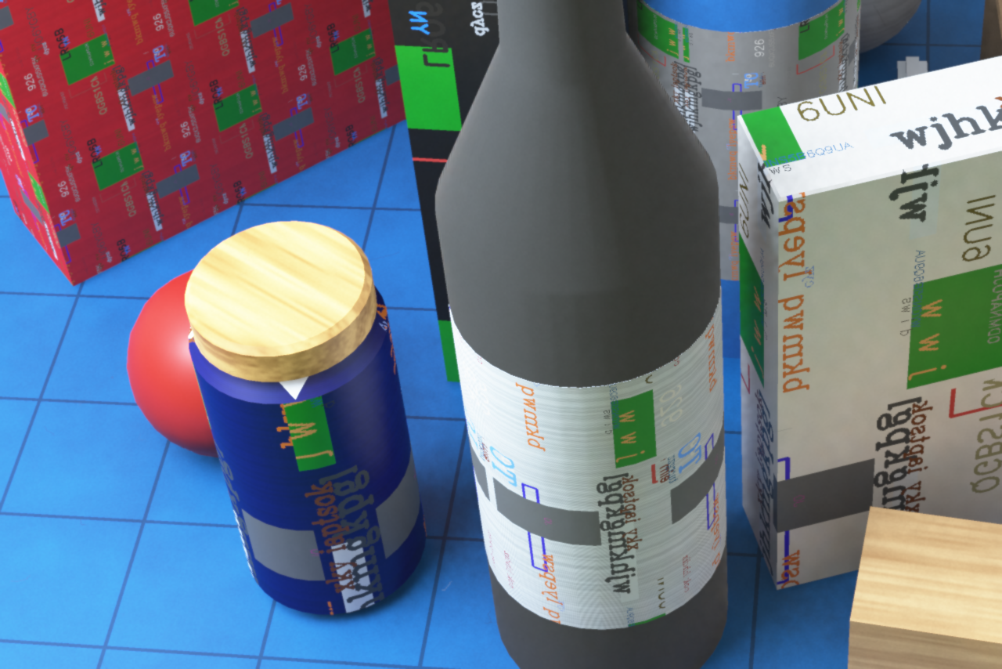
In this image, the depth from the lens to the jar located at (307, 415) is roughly sixty-six centimetres.
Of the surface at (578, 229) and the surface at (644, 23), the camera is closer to the surface at (578, 229).
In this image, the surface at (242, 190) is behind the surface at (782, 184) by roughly twenty-seven centimetres.
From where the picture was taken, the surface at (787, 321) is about sixty-four centimetres away.
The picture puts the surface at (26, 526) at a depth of seventy-eight centimetres.
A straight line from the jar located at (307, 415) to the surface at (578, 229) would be thirteen centimetres long.
